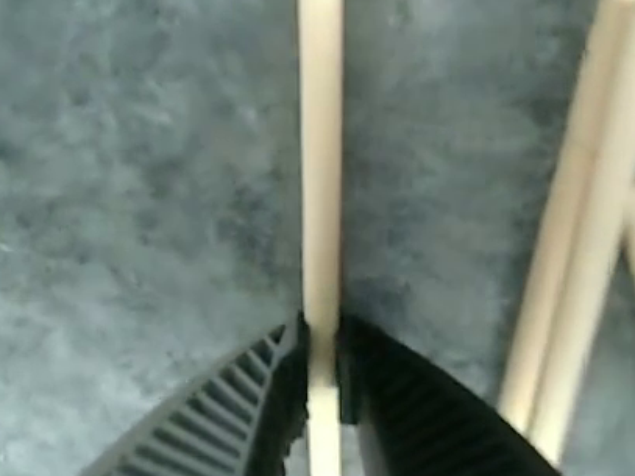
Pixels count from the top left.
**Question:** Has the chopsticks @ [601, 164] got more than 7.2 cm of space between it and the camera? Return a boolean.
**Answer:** true

